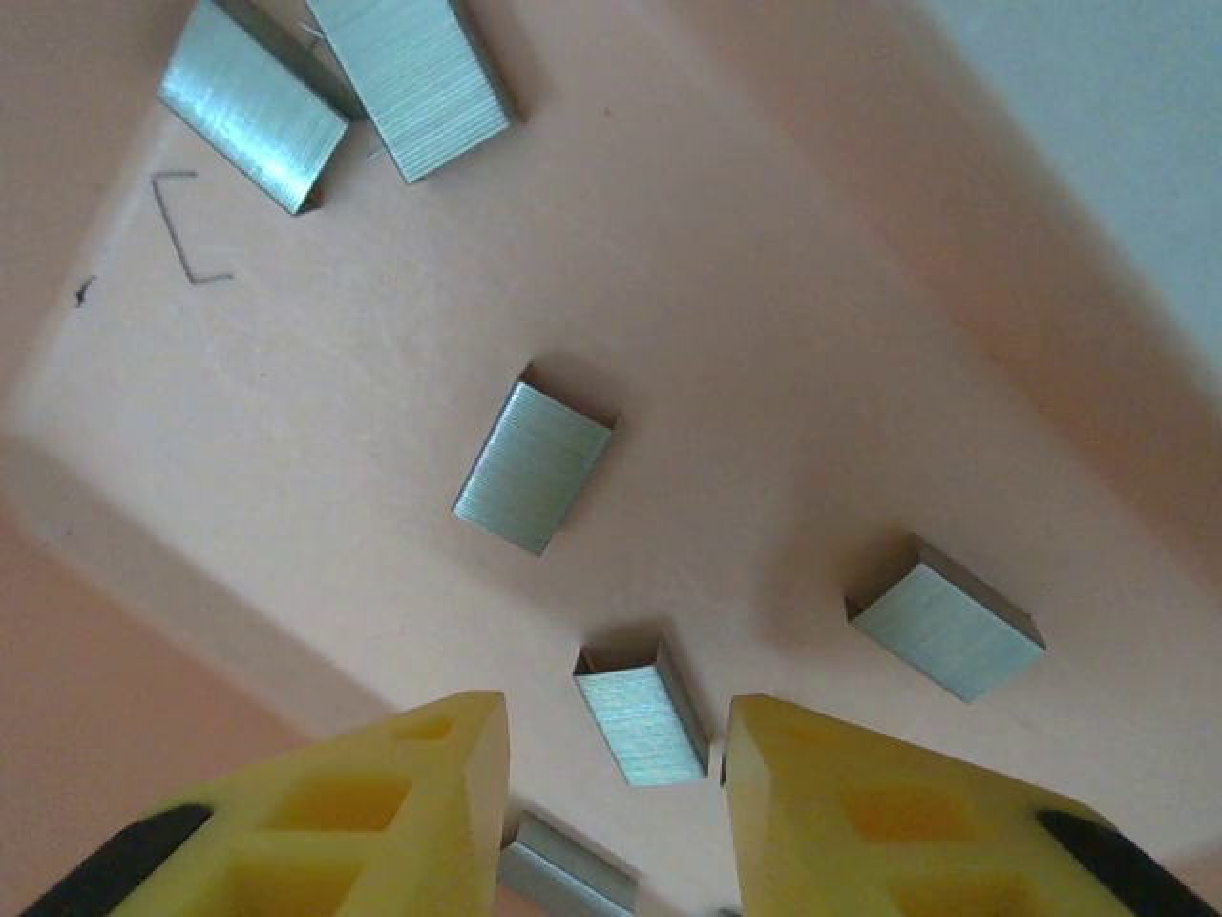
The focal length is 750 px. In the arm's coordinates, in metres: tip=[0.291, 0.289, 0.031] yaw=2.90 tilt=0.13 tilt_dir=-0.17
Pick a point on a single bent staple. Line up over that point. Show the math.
Single bent staple: pixel (174, 230)
Going straight down, the gripper lands at: (625, 677)
Error right in the picture ≈ -0.053 m
Error up in the picture ≈ 0.057 m
Picture right, in the arm's axes = (cos(yaw), sin(yaw)) = (cos(2.90), sin(2.90)) = (-0.971, 0.239)
Picture up, in the arm's axes = (-sin(yaw), cos(yaw)) = (-0.239, -0.971)
Move = error right × picture right + error up × picture up = -0.053 × (-0.971, 0.239) + 0.057 × (-0.239, -0.971) = (0.038, -0.068) m
New position = tip + move = (0.291, 0.289) + (0.038, -0.068) = (0.329, 0.221) m
Distance to move = √(0.038² + (-0.068)²) = 0.078 m
Lined up to begin with (within 0.02 m)? 0.078 ≥ 0.02, so no
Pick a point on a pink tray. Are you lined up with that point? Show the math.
Pink tray: pixel (802, 325)
Going straight down, the gripper lands at: (625, 677)
Error right in the picture ≈ 0.018 m
Error up in the picture ≈ 0.049 m
Picture right, in the arm's axes = (cos(yaw), sin(yaw)) = (cos(2.90), sin(2.90)) = (-0.971, 0.239)
Picture up, in the arm's axes = (-sin(yaw), cos(yaw)) = (-0.239, -0.971)
Move = error right × picture right + error up × picture up = 0.018 × (-0.971, 0.239) + 0.049 × (-0.239, -0.971) = (-0.029, -0.043) m
New position = tip + move = (0.291, 0.289) + (-0.029, -0.043) = (0.262, 0.246) m
Distance to move = √((-0.029)² + (-0.043)²) = 0.052 m
Lined up (within 0.02 m)? 0.052 ≥ 0.02, so no
